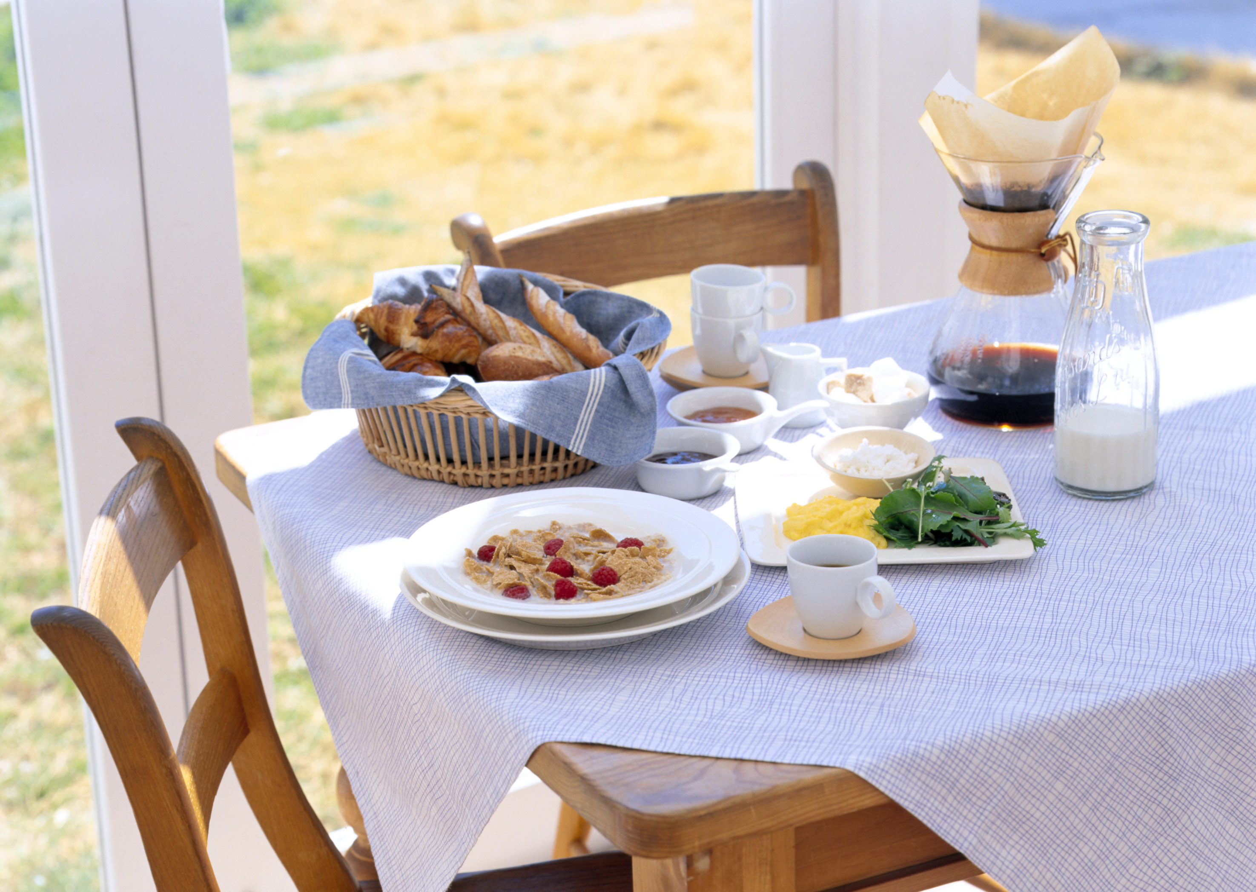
Input: Which is closest to the camera between the stacked white plate @ [575, 621] and the white rectangular platter?
Output: That's the stacked white plate.
Input: Length of the stacked white plate @ [575, 621]?
Output: I'd guess 0.25 m.
Input: What's the span of the chemex coffee maker along its longest direction?
Output: Best guess, 0.23 m.
Input: how long is the thing, the white rectangular platter
Output: About 0.24 m.
Input: From end to end, how long is the wicker bread basket?
Output: Around 0.25 m long.
Input: So how far is the blue linen napkin @ [530, 406] from the wicker bread basket @ [465, 425]?
Output: I'd say 0.06 m.
